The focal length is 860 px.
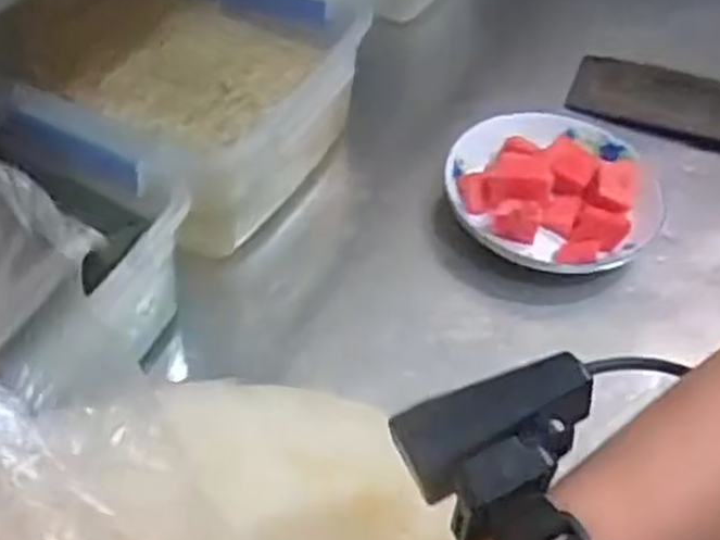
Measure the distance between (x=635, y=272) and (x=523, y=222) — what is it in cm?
10.3

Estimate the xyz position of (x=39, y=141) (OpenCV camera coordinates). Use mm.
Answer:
(-232, -93, 624)

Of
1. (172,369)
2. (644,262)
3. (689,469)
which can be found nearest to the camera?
(689,469)

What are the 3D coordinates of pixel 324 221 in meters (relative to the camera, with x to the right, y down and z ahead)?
(-0.031, -0.042, 0.738)

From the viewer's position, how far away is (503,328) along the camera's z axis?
70.9 centimetres

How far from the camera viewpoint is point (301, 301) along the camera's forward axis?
0.720 m

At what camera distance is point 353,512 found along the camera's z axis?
42.9 centimetres

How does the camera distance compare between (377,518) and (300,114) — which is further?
(300,114)

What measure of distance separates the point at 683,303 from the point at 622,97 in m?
0.296

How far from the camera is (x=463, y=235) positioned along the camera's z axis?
0.735 meters

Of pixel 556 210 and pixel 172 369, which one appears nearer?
pixel 172 369

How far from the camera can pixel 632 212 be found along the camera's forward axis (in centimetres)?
74.6

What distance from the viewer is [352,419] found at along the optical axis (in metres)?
0.464

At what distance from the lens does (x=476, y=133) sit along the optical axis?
81.1 cm

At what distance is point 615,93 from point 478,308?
1.127 feet

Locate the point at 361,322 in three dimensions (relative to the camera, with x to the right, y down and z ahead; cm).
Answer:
(0.1, 4.3, 71.8)

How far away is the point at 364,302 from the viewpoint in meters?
0.723

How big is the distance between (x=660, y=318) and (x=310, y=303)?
28.7 centimetres

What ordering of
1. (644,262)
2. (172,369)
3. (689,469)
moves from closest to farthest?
(689,469) → (172,369) → (644,262)

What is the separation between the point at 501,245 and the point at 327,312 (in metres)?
0.160

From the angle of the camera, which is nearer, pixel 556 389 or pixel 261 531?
pixel 556 389

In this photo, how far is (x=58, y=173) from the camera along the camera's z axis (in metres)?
0.642
